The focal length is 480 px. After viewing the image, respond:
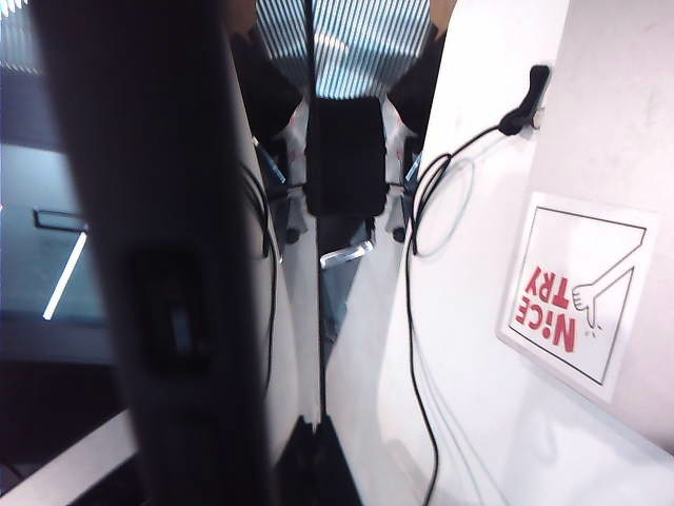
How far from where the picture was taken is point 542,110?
0.306 m

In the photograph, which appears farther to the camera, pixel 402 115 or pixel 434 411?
pixel 402 115

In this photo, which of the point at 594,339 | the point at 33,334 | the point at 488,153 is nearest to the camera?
the point at 594,339

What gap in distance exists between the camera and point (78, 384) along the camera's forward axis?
111.13 inches

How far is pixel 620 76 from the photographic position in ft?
0.783

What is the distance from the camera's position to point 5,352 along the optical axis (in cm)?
275.4

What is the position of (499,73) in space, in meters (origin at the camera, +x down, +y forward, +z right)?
(-0.140, 0.379, 0.123)

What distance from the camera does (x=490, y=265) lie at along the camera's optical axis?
14.14 inches

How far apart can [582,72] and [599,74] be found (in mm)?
14

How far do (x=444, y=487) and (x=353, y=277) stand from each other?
7.099ft

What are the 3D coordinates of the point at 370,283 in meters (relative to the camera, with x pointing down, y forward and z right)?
(0.151, 2.288, 0.129)

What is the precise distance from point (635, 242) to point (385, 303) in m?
1.849

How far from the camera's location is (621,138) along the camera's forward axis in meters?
0.234

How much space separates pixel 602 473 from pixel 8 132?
3.010m

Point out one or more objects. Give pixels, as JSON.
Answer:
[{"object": "phone", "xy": [138, 242]}]

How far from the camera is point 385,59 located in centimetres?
206.0

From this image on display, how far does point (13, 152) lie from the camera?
8.825ft
